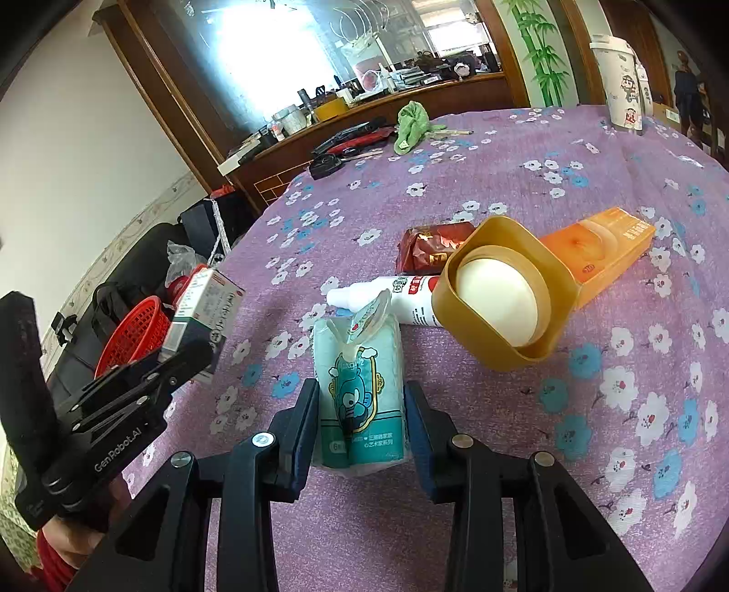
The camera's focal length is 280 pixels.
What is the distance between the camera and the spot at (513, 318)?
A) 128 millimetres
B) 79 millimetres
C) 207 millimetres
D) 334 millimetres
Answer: A)
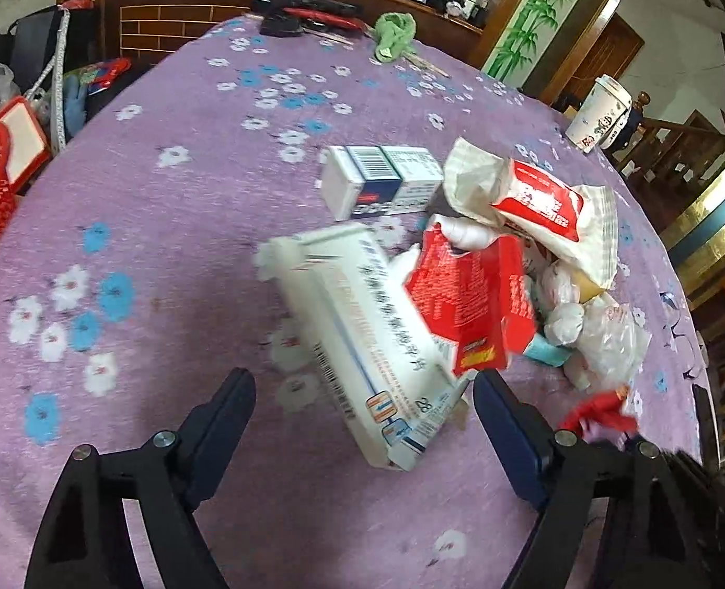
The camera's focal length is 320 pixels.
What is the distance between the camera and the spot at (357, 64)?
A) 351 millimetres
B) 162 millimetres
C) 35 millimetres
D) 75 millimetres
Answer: A)
